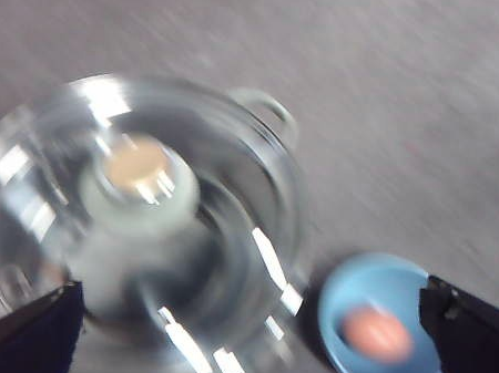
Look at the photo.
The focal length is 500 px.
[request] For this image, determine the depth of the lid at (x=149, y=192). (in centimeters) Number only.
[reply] 30.5
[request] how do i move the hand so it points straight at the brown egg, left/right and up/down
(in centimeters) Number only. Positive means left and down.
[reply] [-10.0, +18.3]
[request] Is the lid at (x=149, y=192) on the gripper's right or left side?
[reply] left
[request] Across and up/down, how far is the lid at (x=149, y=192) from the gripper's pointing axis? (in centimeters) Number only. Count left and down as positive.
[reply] [+6.4, +3.4]
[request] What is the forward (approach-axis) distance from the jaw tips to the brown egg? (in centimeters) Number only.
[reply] 23.4
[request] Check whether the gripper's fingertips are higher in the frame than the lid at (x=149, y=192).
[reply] no
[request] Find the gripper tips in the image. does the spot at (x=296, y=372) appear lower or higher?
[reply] lower
